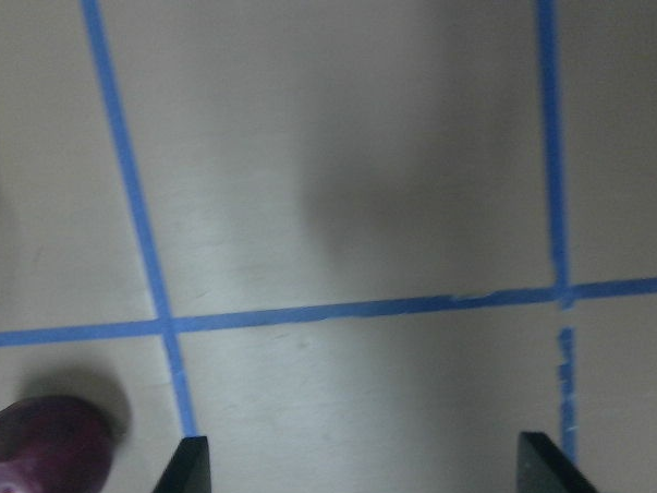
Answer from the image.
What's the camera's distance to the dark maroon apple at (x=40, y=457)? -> 10.3 inches
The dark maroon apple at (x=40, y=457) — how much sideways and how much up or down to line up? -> 6.3 inches left / 2.2 inches down
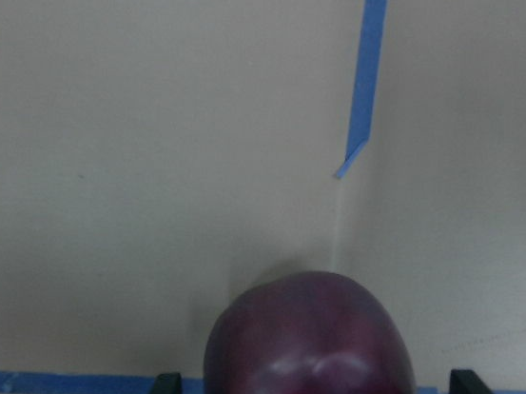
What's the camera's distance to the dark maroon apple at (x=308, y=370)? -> 5.7 inches
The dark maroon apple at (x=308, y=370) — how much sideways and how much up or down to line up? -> 0.1 inches left / 0.4 inches up
